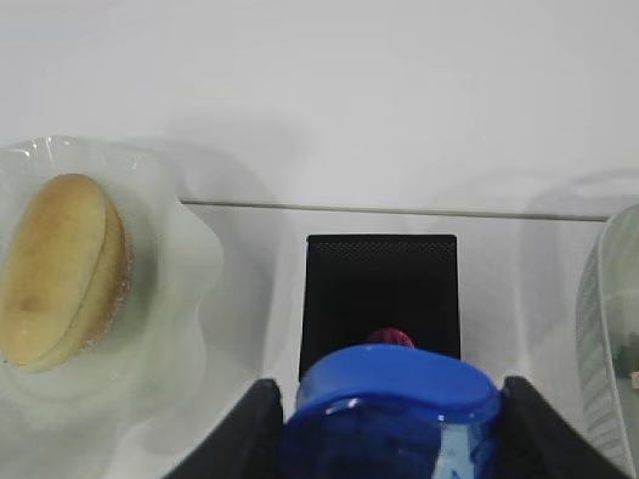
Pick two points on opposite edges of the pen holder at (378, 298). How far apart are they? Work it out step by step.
True size ≈ 7.2 cm
Edges: (303, 306), (458, 306)
Apparent size = 458 − 303 = 155 px
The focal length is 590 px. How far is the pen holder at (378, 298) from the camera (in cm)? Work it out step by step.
Depth = focal length × true size ÷ apparent size = 590 × 7.2 ÷ 155 = 27.4 cm
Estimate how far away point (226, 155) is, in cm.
43.5
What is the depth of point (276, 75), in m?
0.459
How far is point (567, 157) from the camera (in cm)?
41.9
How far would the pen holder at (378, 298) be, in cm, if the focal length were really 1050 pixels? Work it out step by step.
Depth = focal length × true size ÷ apparent size = 1050 × 7.2 ÷ 155 = 48.8 cm
